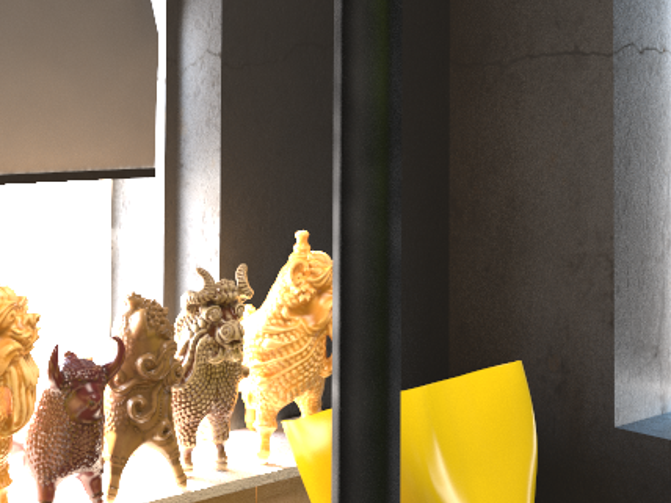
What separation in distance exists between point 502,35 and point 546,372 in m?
1.16

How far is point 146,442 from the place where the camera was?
12.1 feet

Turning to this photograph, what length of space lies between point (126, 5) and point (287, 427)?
1.46m

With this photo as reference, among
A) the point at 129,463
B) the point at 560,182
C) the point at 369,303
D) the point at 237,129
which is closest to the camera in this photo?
the point at 369,303

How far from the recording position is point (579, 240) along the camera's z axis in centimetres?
476

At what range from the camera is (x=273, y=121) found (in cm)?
446

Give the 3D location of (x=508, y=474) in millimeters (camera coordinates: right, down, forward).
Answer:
(425, 542, 3647)

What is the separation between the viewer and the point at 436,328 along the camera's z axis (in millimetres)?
5133

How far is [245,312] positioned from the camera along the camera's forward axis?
13.9 feet

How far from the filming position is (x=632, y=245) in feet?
15.6

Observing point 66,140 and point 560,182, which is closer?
point 66,140

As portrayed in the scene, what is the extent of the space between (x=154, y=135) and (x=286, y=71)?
0.48m

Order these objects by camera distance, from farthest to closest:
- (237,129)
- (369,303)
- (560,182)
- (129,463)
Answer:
1. (560,182)
2. (237,129)
3. (129,463)
4. (369,303)

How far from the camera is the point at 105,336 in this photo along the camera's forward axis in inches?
184

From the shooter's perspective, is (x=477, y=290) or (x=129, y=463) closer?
(x=129, y=463)

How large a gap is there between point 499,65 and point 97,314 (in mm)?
1639

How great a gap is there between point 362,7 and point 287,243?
433cm

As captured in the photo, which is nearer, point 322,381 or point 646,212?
point 322,381

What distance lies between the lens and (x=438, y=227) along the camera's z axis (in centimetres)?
510

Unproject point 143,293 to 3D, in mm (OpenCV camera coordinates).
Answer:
(-624, 138, 4553)

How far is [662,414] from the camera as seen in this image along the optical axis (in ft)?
16.2

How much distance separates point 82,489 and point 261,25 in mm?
1539

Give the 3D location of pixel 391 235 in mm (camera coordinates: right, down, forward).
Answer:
(9, -3, 239)
